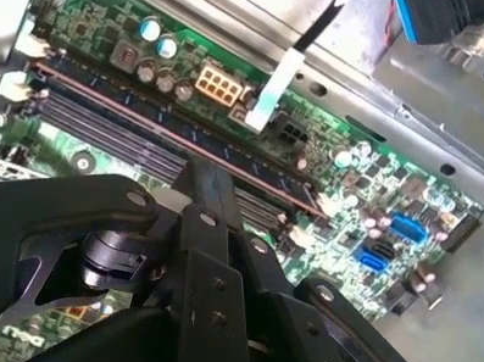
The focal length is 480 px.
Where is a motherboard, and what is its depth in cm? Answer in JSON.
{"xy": [132, 92], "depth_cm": 20.3}
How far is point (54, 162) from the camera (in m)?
0.235
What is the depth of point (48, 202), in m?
0.094
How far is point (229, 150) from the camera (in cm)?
21.2
